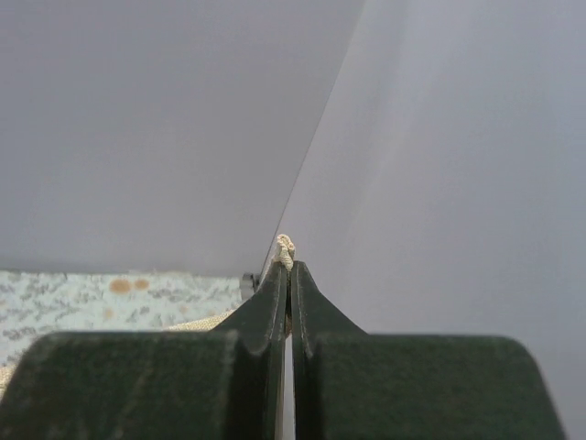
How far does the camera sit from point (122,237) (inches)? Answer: 28.0 in
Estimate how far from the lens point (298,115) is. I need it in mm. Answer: 619 mm
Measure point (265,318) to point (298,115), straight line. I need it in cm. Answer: 57.2 cm
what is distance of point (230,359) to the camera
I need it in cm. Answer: 3.5 cm
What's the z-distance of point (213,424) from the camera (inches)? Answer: 1.2 in
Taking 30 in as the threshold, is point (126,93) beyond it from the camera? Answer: no
